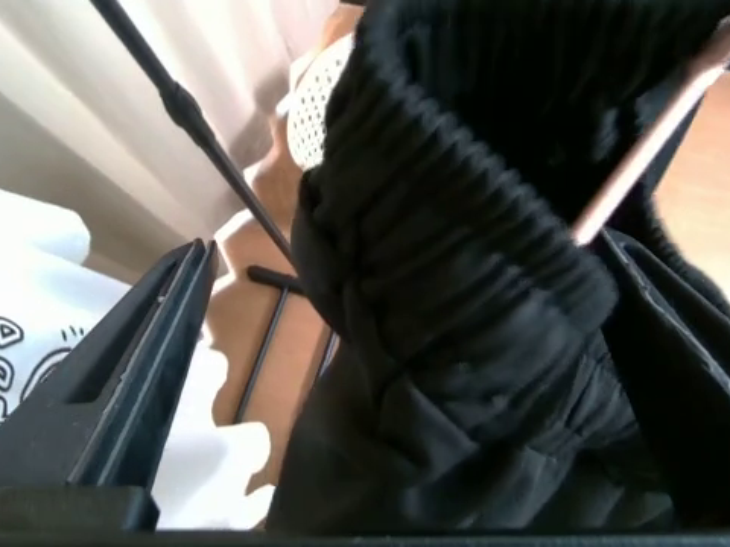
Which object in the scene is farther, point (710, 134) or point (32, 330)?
point (710, 134)

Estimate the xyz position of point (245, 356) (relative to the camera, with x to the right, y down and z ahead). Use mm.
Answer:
(-307, 211, 1275)

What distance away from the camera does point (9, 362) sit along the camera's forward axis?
452 millimetres

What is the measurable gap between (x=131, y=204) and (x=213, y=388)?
365mm

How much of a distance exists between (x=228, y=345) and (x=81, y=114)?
671mm

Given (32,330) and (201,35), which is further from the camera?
(201,35)

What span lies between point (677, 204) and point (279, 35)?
1088 mm

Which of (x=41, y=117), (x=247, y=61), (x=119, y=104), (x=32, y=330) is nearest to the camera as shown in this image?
(x=32, y=330)

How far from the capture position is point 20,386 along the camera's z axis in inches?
18.12

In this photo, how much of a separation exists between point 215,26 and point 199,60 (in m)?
0.08

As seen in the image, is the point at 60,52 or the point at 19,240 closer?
the point at 19,240

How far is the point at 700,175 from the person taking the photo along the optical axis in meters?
1.26

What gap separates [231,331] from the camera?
4.283ft

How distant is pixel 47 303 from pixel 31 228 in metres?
0.10

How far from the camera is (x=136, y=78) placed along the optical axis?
0.86 meters

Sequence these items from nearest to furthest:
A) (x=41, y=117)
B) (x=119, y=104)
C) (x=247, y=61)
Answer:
(x=41, y=117) → (x=119, y=104) → (x=247, y=61)

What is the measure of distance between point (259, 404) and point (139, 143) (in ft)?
2.17

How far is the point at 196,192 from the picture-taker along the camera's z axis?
1.19 metres

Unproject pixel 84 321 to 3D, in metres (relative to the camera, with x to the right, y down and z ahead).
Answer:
(-0.327, 0.055, 0.574)

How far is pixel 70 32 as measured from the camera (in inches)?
28.51

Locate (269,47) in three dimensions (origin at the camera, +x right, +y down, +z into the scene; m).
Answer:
(-0.240, -0.569, 1.249)

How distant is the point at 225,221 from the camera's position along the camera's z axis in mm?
1364

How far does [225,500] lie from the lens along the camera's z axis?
2.310ft
